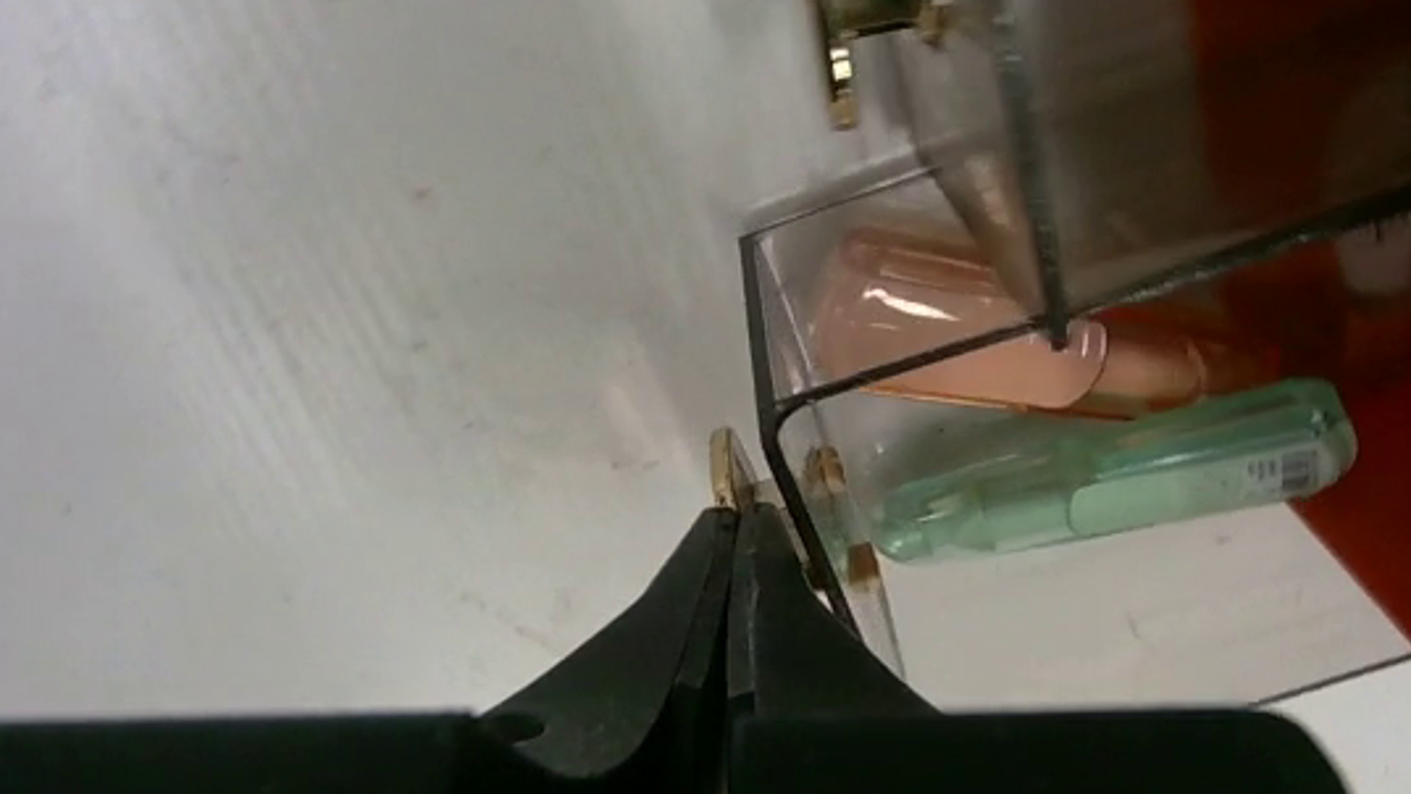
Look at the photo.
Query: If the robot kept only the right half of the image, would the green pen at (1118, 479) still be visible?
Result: yes
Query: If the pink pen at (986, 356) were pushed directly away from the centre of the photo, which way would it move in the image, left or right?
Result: right
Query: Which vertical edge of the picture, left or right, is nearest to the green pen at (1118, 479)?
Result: right
